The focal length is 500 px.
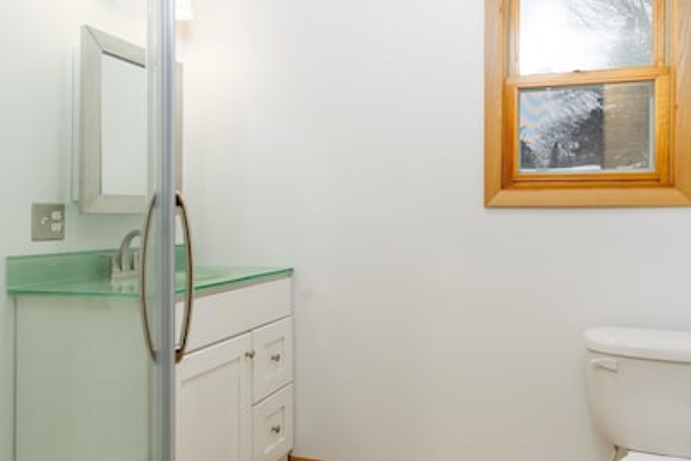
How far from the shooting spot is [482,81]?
1.83 metres

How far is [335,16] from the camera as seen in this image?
2.07 metres

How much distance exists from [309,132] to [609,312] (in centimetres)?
137

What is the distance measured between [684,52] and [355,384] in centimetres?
175

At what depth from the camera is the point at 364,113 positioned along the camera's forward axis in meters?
2.04

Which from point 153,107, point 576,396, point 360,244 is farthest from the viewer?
point 360,244

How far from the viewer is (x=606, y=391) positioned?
1.52 meters

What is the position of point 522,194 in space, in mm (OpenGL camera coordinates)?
(663, 135, -1791)

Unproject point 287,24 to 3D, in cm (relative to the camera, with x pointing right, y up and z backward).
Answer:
(-24, 89, -216)

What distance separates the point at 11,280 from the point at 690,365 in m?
1.85

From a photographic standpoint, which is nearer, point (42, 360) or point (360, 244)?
point (42, 360)

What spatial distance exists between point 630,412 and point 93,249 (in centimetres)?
160

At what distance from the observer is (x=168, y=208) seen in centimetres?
125

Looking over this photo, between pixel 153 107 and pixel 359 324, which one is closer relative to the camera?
pixel 153 107

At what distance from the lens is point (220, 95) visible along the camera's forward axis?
2.30m

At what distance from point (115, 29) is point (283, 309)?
1.22 m

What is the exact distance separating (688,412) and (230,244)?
1.85 m

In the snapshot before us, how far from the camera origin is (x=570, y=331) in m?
1.74

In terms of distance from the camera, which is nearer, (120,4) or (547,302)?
(120,4)

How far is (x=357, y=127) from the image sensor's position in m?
2.05

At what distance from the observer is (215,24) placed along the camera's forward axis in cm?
229

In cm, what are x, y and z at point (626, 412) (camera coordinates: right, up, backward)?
(88, -57, -149)

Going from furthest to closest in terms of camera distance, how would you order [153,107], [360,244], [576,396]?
[360,244] → [576,396] → [153,107]
